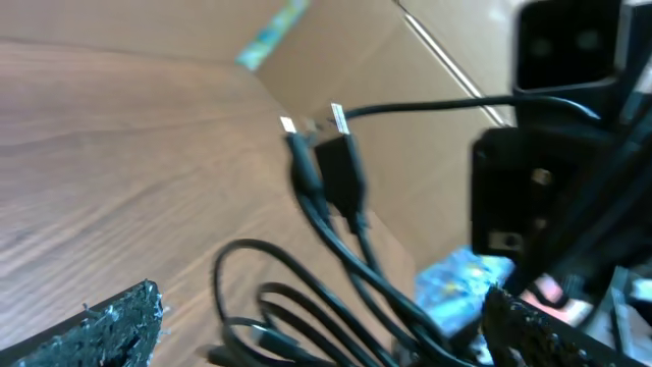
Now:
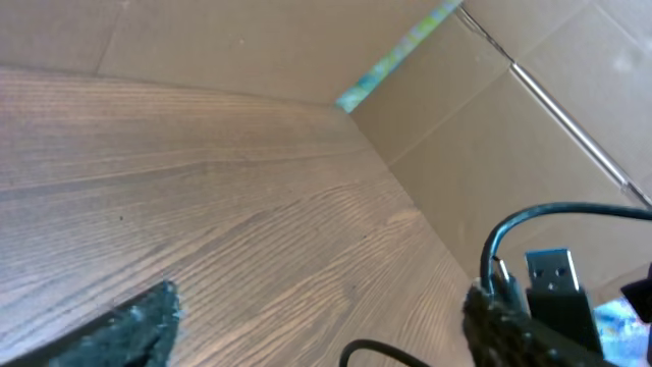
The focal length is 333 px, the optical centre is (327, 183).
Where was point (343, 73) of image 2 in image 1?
[240, 27]
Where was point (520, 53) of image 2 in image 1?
[412, 4]
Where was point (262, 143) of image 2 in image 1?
[150, 107]
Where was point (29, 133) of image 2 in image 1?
out of view
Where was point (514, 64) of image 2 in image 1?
[408, 15]
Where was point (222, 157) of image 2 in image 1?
[99, 126]
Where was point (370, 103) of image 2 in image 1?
[273, 59]
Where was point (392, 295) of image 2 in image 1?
[309, 249]
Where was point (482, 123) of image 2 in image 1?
[383, 75]
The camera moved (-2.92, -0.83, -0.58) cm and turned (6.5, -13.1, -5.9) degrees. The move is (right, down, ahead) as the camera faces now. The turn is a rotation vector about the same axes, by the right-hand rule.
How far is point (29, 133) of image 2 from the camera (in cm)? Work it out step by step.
Match in image 1: out of view, so can't triangulate
Depth by eye ≈ 33.4 cm
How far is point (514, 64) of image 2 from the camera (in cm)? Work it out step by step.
Match in image 1: (408, 15)
Lens distortion: small
With the camera's turn undone = (408, 15) rotated by (-6.5, 13.1, 5.9) degrees = (505, 61)
Disparity in x = 505 − 514 = -9 px, too small to triangulate
Depth by eye ≈ 82.5 cm
